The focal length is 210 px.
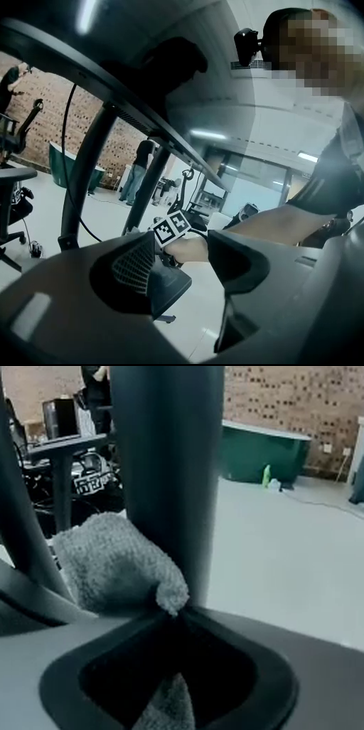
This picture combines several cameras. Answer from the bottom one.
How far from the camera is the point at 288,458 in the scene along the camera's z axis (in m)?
1.838

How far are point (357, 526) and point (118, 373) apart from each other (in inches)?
77.45

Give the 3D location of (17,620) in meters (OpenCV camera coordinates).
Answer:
(-0.153, 0.076, 0.166)

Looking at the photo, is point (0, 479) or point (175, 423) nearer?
point (175, 423)

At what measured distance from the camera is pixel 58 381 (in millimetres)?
2484

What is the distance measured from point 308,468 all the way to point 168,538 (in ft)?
9.246

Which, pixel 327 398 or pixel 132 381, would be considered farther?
pixel 327 398

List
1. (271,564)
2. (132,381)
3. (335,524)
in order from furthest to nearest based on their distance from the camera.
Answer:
(335,524) → (271,564) → (132,381)

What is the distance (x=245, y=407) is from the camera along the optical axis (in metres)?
2.061

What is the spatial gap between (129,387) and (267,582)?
3.717ft

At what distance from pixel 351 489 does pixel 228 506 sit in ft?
5.247

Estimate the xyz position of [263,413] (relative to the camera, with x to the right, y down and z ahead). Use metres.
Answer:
(0.992, -1.562, 2.034)

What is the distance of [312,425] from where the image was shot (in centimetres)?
191.6

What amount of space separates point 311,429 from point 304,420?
0.469 ft

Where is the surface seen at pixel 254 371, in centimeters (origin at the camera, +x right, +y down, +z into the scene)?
(86.9, -198.5, 175.7)

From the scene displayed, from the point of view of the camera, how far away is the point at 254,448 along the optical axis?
1833 millimetres

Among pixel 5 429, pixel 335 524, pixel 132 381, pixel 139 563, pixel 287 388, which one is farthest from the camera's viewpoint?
pixel 287 388

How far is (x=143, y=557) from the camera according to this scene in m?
0.098

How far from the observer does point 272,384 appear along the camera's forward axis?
1.790 m

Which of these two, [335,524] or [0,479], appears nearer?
[0,479]

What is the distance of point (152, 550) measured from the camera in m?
0.100

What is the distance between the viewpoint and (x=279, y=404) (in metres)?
1.900

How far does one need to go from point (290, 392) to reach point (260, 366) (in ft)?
1.533
